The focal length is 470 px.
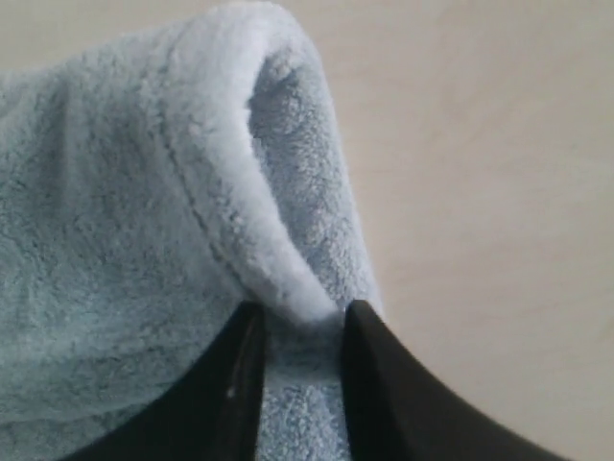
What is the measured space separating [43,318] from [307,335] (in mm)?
82

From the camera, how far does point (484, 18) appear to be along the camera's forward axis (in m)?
0.136

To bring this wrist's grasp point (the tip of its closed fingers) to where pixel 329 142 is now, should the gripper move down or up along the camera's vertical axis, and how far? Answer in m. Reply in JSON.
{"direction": "up", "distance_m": 0.051}

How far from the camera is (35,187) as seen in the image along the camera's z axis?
14.2 centimetres

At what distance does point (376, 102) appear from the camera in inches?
5.53

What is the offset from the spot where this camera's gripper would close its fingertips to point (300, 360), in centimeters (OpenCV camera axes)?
(-0.1, 0.8, 0.5)

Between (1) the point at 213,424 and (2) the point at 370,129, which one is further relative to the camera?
(2) the point at 370,129

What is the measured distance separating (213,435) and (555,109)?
0.400ft

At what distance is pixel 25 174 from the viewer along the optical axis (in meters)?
0.142

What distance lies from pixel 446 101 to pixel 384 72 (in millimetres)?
20

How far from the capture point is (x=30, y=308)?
0.143m

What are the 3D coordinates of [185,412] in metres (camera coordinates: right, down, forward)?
(-0.018, 0.030, 0.071)

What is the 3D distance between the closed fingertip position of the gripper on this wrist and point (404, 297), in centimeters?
3.6

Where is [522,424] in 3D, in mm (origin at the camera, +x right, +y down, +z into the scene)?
(61, 60, 135)

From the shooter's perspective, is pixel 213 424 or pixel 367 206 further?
pixel 367 206

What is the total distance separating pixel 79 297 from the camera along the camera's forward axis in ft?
0.474

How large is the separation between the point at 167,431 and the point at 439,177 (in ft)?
0.331

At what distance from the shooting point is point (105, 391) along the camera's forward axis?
13.6cm

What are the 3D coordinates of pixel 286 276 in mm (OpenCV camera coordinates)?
(-5, 16, 119)

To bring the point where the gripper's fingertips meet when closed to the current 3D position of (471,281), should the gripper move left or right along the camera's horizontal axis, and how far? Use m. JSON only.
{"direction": "right", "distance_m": 0.048}

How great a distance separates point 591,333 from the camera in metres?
0.132

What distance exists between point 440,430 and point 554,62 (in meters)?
0.110

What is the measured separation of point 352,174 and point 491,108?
43 millimetres

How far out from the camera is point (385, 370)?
0.086 metres

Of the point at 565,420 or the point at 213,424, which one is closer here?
the point at 213,424
